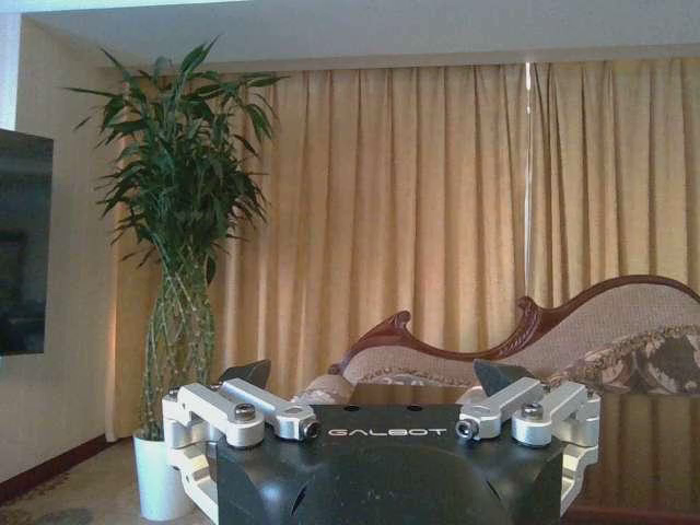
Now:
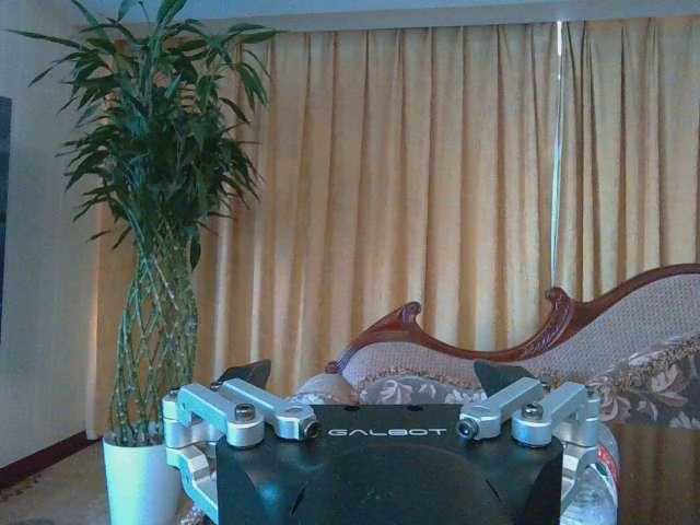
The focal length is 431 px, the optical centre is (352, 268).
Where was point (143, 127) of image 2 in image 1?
[169, 163]
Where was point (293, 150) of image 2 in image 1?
[294, 176]
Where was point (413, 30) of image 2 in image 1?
[401, 69]
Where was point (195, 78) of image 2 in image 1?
[211, 118]
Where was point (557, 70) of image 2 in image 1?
[526, 105]
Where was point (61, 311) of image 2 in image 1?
[86, 323]
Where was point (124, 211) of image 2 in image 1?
[149, 235]
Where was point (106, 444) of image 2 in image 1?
[137, 439]
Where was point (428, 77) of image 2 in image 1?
[414, 111]
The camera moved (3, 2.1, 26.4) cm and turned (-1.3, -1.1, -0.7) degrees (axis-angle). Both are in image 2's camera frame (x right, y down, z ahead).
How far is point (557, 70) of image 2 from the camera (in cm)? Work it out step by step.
Same point in image 1: (526, 105)
Lens distortion: small
With the camera's turn undone = (526, 105) rotated by (1.3, 1.1, 0.7) degrees = (539, 95)
Disparity in y = 95 - 70 = 25 px
Pixels from centre = 95 - 268 = -173 px
Depth = (focal length * move down - pixels from centre * move ahead) / disparity = (431 * 2.1 - (-173) * 26.4) / 25 = (905.1 - (-4567.2)) / 25 = 5472.3 / 25 = 218.9 cm
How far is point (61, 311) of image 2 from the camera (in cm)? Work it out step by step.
Same point in image 1: (86, 323)
Lens distortion: small
With the camera's turn undone = (86, 323) rotated by (1.3, 1.1, 0.7) degrees = (97, 309)
Disparity in x = 97 - 61 = 36 px
Pixels from centre = 97 - 352 = -255 px
Depth = (focal length * move right - pixels from centre * move ahead) / disparity = (431 * 3 - (-255) * 26.4) / 36 = (1293 - (-6732)) / 36 = 8025 / 36 = 222.9 cm
